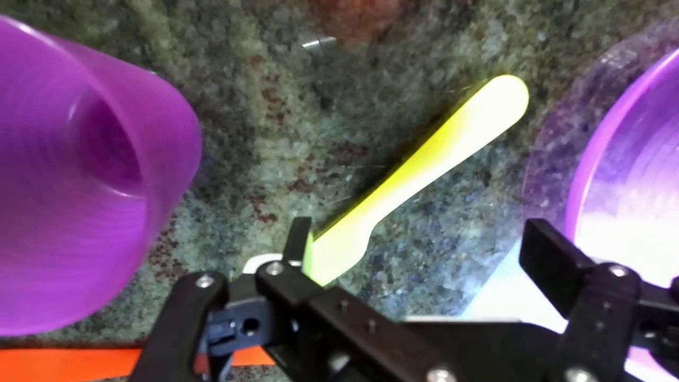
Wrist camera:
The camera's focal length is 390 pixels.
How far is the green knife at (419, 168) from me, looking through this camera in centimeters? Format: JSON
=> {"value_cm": 17.8}
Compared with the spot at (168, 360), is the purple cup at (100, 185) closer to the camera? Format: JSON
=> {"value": false}
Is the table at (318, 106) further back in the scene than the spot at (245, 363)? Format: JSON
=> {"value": false}
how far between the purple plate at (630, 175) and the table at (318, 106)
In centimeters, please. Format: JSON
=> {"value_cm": 15.4}
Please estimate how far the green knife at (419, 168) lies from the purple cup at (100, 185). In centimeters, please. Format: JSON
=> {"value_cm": 14.0}
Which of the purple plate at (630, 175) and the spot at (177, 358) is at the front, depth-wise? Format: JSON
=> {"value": "spot at (177, 358)"}
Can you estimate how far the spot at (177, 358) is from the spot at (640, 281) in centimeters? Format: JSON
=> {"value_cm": 12.3}
